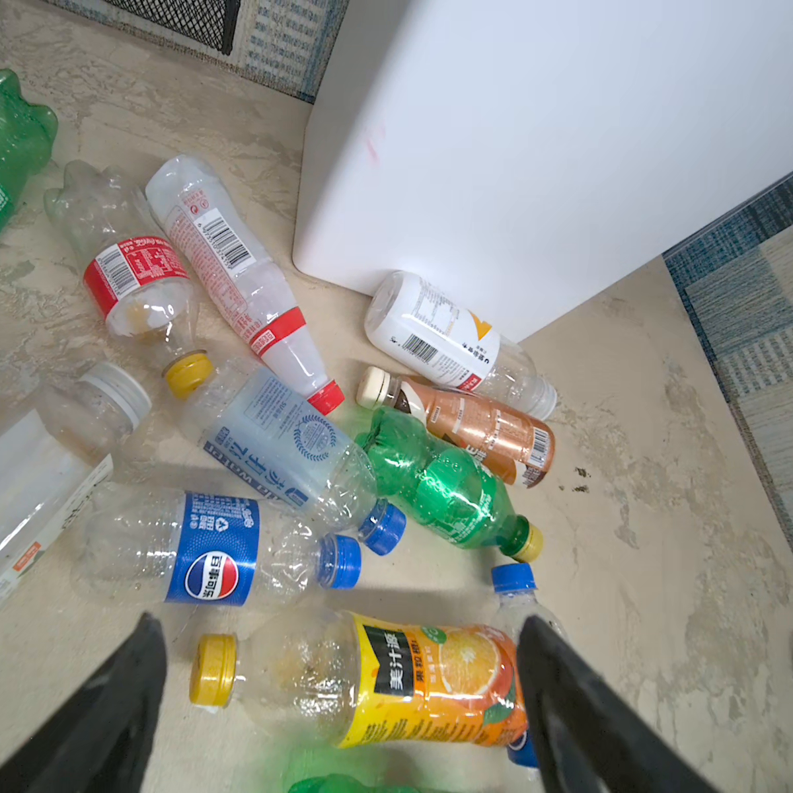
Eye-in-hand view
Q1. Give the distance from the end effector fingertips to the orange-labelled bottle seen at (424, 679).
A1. 187 mm.

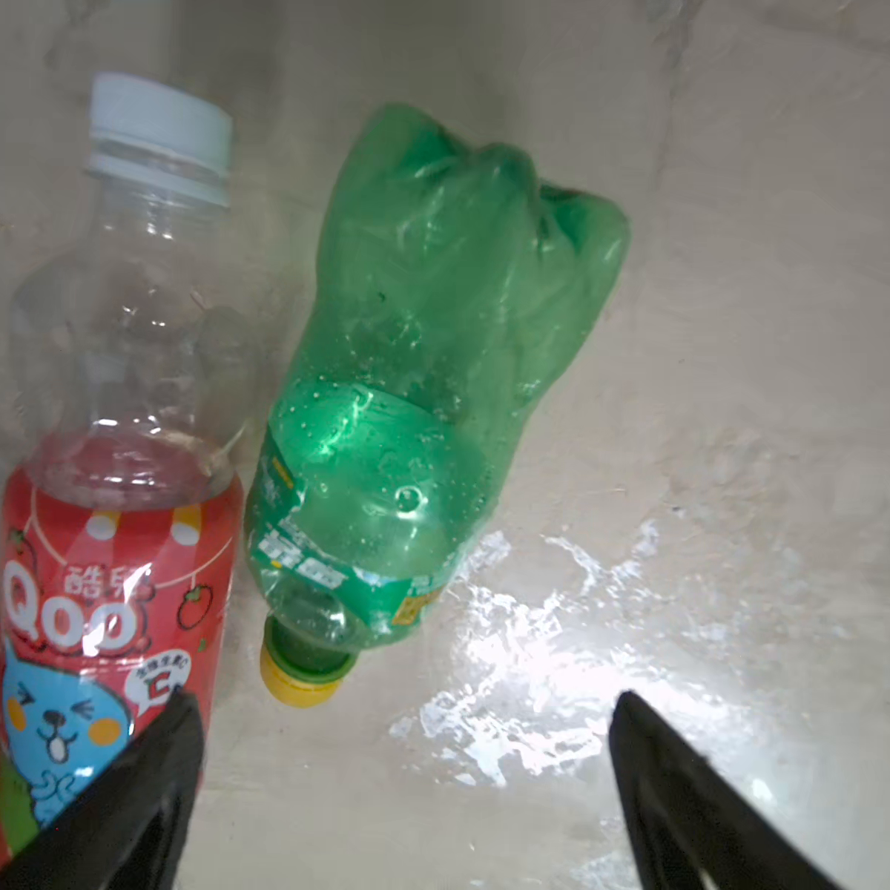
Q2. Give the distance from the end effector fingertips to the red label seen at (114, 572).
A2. 78 mm.

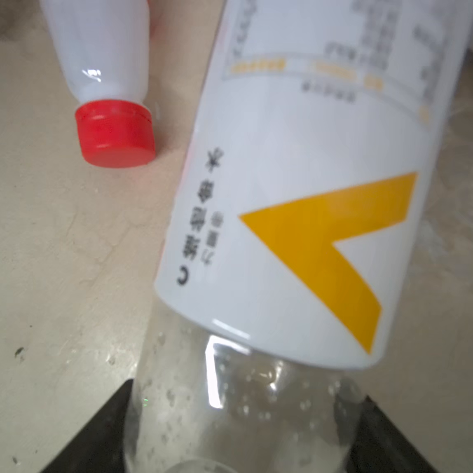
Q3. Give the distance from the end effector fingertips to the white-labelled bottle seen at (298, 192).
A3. 73 mm.

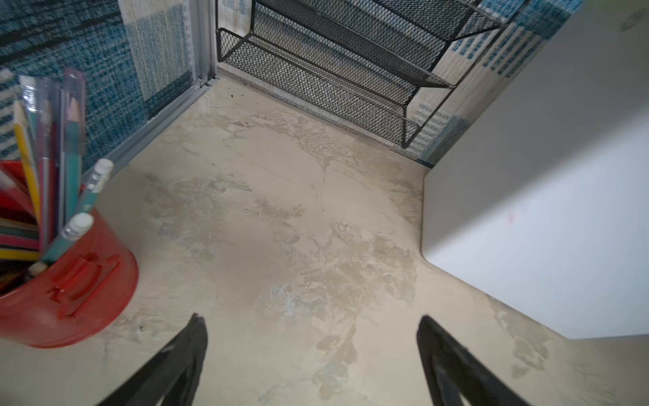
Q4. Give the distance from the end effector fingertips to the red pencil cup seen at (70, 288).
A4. 154 mm.

